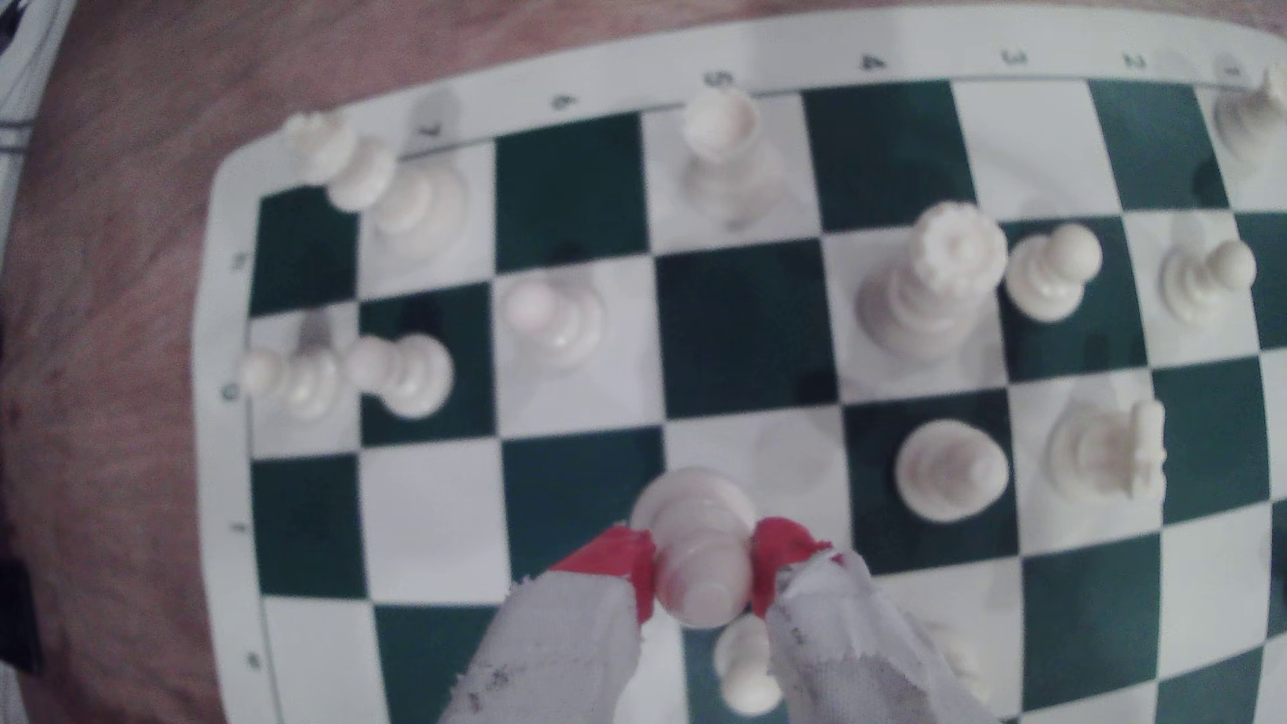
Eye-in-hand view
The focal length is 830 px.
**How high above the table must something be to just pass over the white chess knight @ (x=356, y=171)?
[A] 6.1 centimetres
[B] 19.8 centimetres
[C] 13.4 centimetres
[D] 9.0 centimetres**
A

